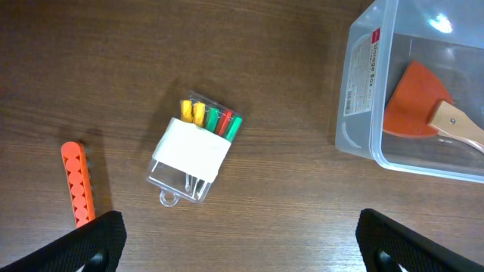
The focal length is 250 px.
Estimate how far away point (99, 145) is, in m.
0.282
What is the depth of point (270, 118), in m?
0.300
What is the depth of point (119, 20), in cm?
28.5
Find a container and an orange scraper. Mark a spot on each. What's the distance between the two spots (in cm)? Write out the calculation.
Container: pixel (195, 142), depth ~ 26.2 cm
Orange scraper: pixel (422, 116), depth ~ 30.8 cm
Difference across the image ~ 27.9 cm
Depth difference = 30.8 - 26.2 = 4.6 cm
Distance = sqrt(difference across the image**2 + depth difference**2) = sqrt(27.9**2 + 4.6**2) = 28.3 cm
